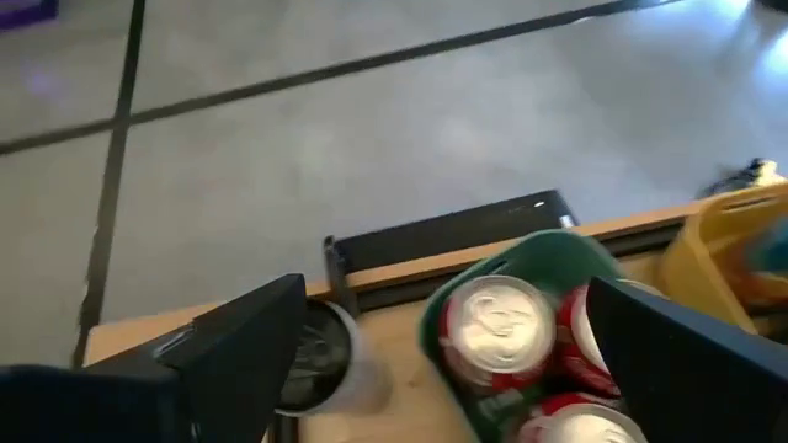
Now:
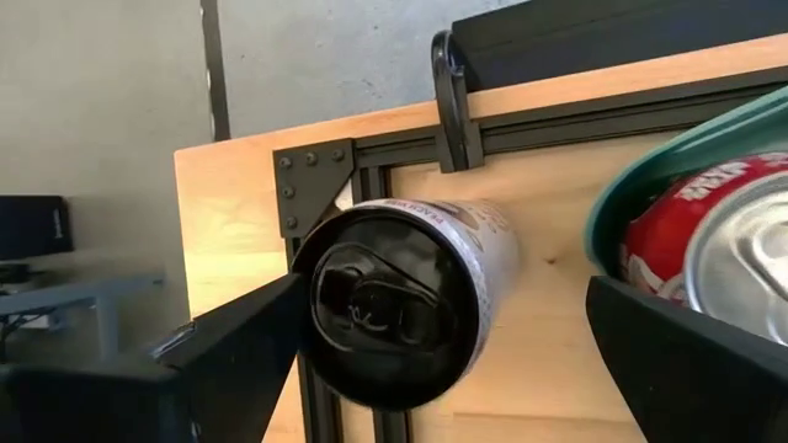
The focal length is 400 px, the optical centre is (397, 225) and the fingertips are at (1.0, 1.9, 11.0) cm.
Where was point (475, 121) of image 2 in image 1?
[353, 289]
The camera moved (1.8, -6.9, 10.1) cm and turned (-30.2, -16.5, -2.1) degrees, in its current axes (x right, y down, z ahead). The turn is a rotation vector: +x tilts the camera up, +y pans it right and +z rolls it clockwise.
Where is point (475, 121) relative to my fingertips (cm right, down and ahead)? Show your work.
Same point in image 1: (353, 289)
Lens distortion: small
Corrected for the turn = (353, 289) rotated by (30.2, 16.5, 2.1) degrees = (475, 69)
Parallax in y = 69 - 121 = -52 px
Pixels from centre = 69 - 225 = -156 px
Depth = (focal length * move down - pixels from centre * move ahead) / parallax = (400 * (-6.9) - (-156) * 10.1) / (-52) = (-2760 - (-1575.6)) / (-52) = -1184.4 / (-52) = 22.8 cm
Right of the camera = (x - centre x) * depth / focal length = (475 - 397) * 22.8 / 400 = 4.4 cm
Down from the camera = (y - centre y) * depth / focal length = (121 - 225) * 22.8 / 400 = -5.9 cm
From the fingertips = (right, down, depth) - fingertips = (4.4, -5.9, 22.8) - (1.0, 1.9, 11.0) = (3.4, -7.8, 11.8) cm
Is that point where the fingertips would close? no
